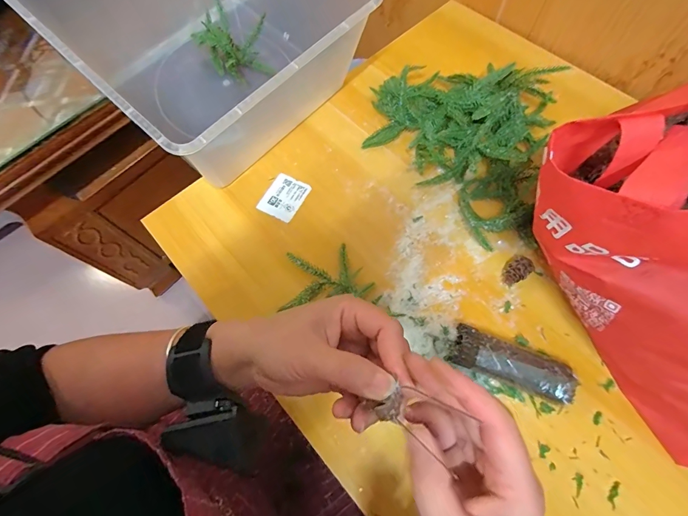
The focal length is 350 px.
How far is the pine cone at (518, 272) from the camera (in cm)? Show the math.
Edge pixels: (503, 282), (529, 259)
Actual size ≈ 3.8 cm
Size in the image = √((529 - 503)² + (282 - 259)²) = 35 px
Depth = focal length × actual size / size in the image = 350 × 3.8 / 35 = 38.0 cm
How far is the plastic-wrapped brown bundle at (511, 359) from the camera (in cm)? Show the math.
Edge pixels: (453, 342), (576, 390)
Actual size ≈ 12.7 cm
Size in the image = √((576 - 453)² + (390 - 342)²) = 132 px
Depth = focal length × actual size / size in the image = 350 × 12.7 / 132 = 33.7 cm
